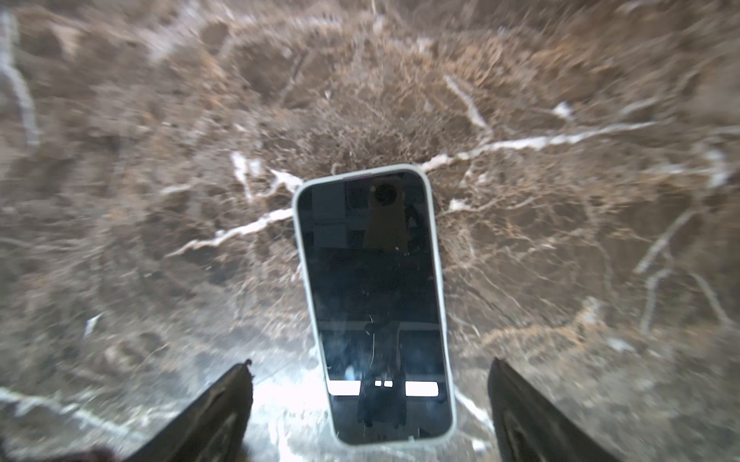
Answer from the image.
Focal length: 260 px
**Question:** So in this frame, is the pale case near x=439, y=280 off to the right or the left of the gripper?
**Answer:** right

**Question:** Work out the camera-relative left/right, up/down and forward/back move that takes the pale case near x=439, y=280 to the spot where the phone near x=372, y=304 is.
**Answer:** 1.4 inches to the left; 0.5 inches down; 0.2 inches forward

